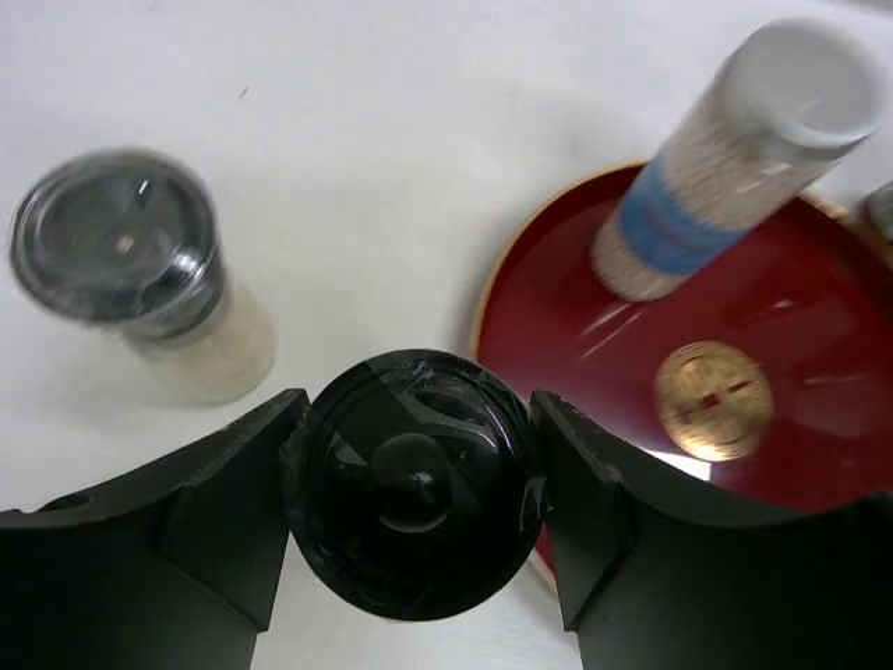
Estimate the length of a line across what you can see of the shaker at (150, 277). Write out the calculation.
True size: about 5.4 cm
Edges: (118, 330), (204, 188)
Apparent size = sqrt((204 - 118)^2 + (330 - 188)^2) = 166 px
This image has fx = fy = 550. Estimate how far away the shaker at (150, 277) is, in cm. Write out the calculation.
Distance from the camera = focal length * true size / apparent size = 550 * 5.4 / 166 = 17.9 cm
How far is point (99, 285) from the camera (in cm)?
16.5
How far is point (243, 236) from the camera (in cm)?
31.8
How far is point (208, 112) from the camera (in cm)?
34.1
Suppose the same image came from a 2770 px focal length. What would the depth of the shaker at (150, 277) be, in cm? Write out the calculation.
Distance from the camera = focal length * true size / apparent size = 2770 * 5.4 / 166 = 90.1 cm
